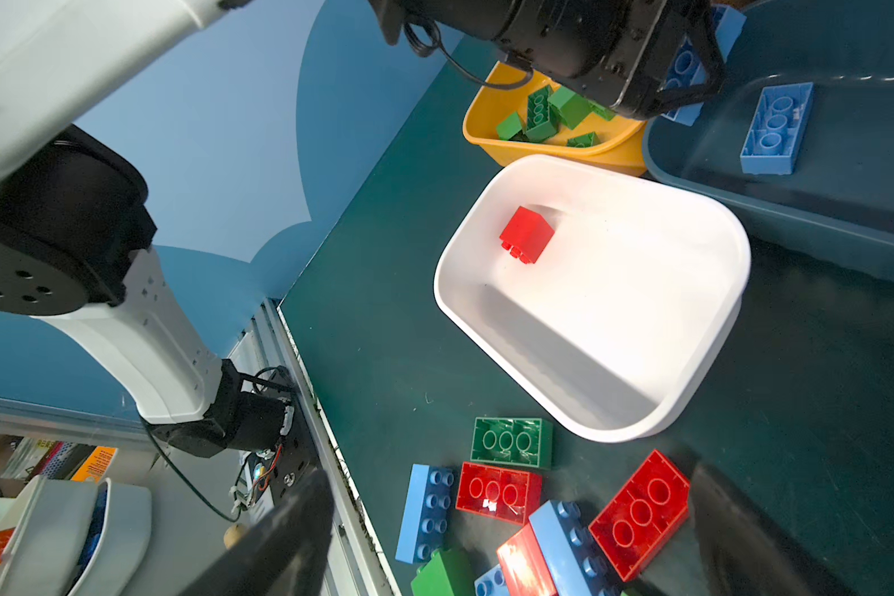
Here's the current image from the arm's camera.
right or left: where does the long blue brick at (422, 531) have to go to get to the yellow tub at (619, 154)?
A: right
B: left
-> A
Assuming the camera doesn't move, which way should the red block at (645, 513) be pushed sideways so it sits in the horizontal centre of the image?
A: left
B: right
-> A
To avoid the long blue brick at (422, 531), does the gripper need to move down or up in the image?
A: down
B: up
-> B
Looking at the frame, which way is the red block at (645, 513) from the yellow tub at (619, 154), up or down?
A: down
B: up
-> A
